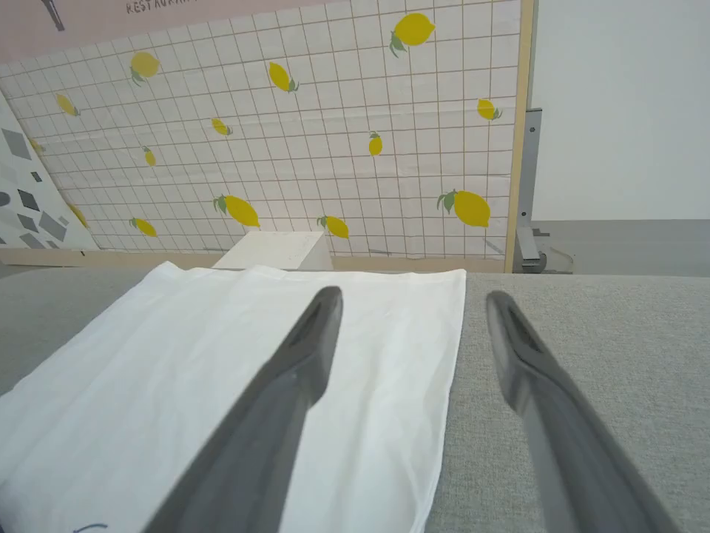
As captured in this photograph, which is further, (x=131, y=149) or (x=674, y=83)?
(x=131, y=149)

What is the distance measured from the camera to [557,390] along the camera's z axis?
0.070 metres

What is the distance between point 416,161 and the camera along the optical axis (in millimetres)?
775

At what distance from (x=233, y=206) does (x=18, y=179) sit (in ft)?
2.363

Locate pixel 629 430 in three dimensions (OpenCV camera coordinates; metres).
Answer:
(0.154, 0.093, 0.186)

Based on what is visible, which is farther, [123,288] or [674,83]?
[674,83]

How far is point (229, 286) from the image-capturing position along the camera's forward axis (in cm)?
39.7

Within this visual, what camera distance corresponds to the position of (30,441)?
262 millimetres

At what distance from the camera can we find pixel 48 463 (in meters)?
0.245

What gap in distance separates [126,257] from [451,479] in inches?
51.94

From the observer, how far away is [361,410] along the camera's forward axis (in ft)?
0.760

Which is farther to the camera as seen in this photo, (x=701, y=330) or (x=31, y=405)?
(x=31, y=405)

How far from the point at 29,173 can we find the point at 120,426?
1.239m

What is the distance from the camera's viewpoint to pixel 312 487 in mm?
199

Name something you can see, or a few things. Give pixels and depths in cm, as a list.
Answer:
- plain white wall (695, 110): 67.0 cm

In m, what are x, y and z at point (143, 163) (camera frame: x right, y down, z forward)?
(-0.544, -0.267, 1.000)

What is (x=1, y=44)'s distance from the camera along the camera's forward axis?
91.2cm

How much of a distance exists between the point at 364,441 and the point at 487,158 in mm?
661
